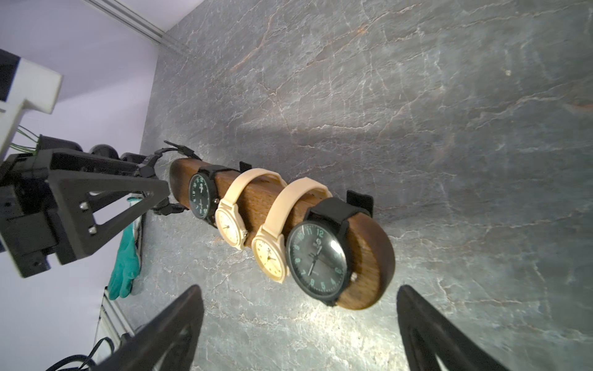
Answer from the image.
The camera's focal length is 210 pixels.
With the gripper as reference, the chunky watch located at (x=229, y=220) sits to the left.
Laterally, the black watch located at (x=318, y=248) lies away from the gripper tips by 1 cm right.
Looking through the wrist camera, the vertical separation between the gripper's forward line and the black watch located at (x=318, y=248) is 1 cm up.
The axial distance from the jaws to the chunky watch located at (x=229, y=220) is 6 cm.
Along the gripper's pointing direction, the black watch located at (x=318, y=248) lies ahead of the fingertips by 2 cm.
